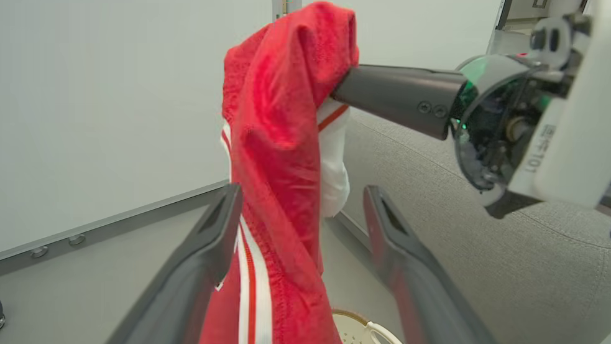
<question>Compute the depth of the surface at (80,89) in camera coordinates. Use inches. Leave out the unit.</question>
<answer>23.4</answer>
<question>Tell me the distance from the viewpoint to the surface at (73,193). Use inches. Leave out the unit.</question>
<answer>26.5</answer>
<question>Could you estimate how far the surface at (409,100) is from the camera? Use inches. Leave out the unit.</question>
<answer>5.1</answer>
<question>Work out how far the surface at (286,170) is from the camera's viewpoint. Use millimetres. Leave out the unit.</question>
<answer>133</answer>
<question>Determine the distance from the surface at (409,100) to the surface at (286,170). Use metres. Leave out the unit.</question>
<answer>0.059</answer>
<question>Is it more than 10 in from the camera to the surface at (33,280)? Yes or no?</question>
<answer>Yes</answer>
